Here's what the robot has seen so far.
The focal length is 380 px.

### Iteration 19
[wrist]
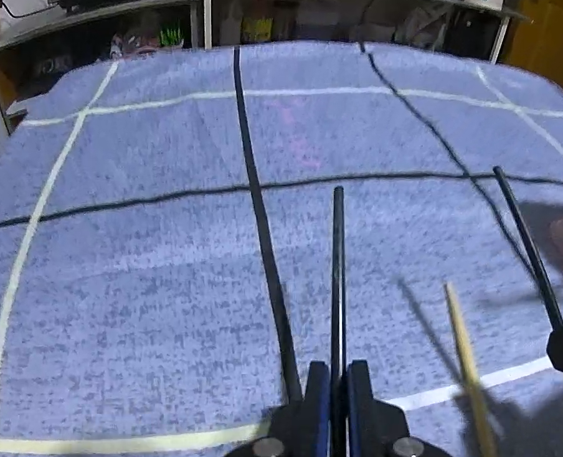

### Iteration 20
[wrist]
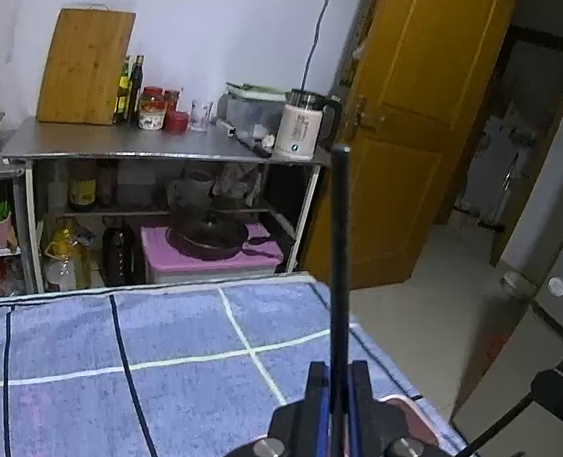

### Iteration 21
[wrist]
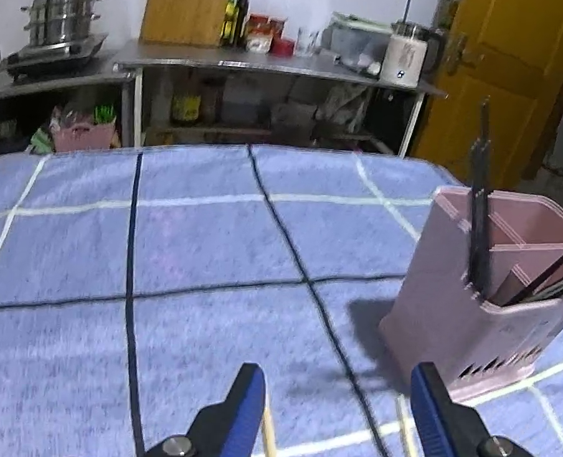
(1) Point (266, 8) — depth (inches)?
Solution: 55.7 inches
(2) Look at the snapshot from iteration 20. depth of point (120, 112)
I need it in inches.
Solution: 53.0 inches
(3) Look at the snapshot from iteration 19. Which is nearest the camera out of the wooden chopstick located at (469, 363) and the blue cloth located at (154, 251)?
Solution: The wooden chopstick
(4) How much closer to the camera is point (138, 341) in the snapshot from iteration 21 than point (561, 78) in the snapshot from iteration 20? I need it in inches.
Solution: 83.5 inches
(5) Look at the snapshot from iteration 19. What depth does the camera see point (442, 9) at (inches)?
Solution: 46.8 inches
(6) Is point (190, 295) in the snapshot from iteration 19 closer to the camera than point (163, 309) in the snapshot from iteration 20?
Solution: Yes
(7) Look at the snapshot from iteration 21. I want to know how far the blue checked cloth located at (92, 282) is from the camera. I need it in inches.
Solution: 12.5 inches
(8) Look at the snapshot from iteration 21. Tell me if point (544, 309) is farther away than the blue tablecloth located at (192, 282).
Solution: No
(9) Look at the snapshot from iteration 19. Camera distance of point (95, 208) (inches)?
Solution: 9.4 inches
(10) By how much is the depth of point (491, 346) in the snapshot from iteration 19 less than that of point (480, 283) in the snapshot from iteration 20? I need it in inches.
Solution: 89.9 inches
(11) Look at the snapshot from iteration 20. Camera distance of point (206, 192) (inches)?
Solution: 62.0 inches
